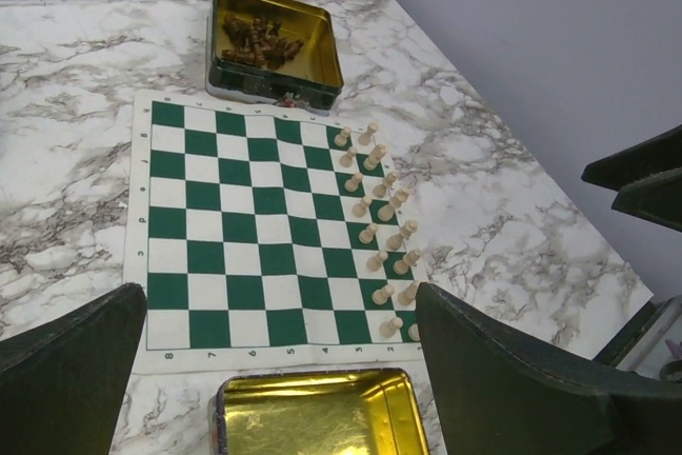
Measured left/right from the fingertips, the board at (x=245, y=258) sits 48 mm to the left.
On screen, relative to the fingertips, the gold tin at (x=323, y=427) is lower.
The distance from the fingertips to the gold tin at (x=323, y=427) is 297 mm.
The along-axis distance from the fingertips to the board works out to 202 mm.
